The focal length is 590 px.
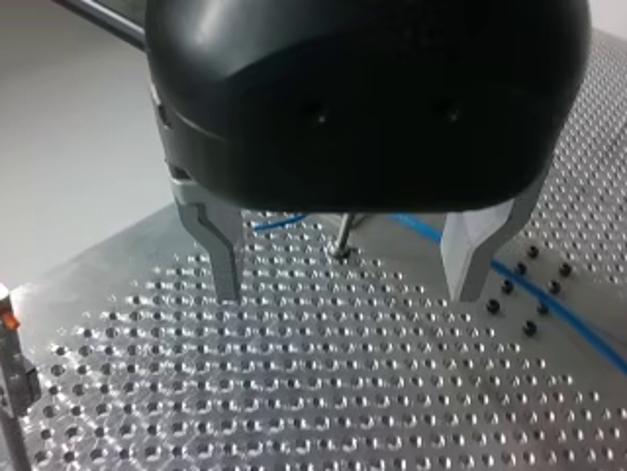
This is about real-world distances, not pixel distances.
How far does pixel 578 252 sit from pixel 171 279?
361mm

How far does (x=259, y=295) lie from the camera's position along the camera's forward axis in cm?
42.7

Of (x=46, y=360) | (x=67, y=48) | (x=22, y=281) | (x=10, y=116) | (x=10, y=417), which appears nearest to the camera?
(x=10, y=417)

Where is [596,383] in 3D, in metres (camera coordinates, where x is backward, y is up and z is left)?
(-0.427, -0.106, -0.202)

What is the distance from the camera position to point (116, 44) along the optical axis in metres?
0.714

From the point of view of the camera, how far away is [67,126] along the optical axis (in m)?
0.564

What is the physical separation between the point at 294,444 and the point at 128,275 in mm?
170

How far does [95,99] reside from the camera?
0.611m

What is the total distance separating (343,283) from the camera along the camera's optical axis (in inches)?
17.86

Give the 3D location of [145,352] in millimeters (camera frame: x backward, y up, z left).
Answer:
(-368, -73, 105)

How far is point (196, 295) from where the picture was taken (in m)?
0.415

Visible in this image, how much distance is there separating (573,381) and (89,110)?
19.45 inches

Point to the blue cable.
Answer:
(584,328)

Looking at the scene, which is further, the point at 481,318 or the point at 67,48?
the point at 67,48

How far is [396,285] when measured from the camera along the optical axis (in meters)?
0.463

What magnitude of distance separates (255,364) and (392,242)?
0.585 feet

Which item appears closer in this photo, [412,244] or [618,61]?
[412,244]

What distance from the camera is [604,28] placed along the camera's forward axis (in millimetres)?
1023
